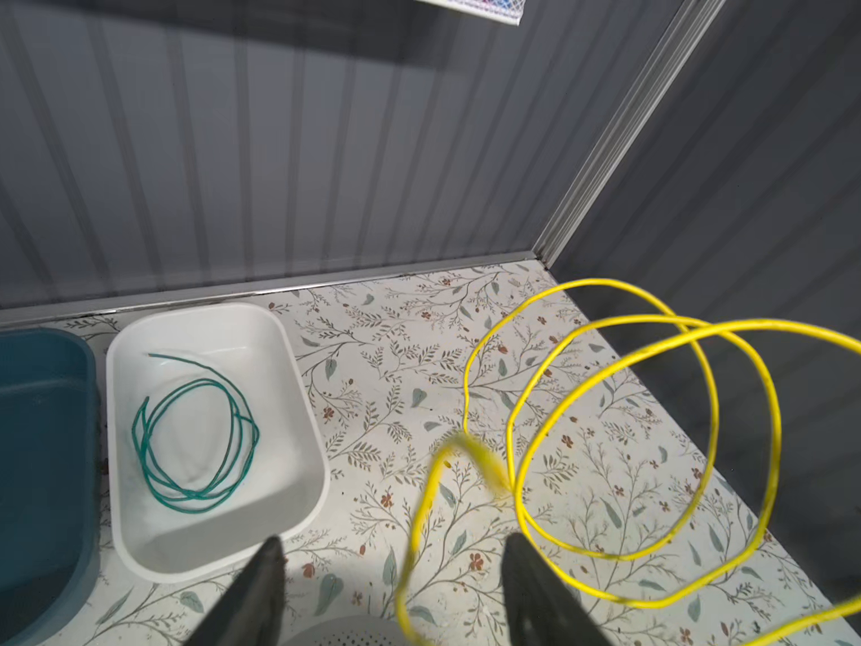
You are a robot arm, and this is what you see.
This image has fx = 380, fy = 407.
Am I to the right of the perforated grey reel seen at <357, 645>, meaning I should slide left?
yes
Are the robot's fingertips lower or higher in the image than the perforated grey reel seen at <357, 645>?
higher
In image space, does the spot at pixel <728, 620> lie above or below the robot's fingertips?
below
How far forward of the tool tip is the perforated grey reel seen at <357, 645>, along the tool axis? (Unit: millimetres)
90
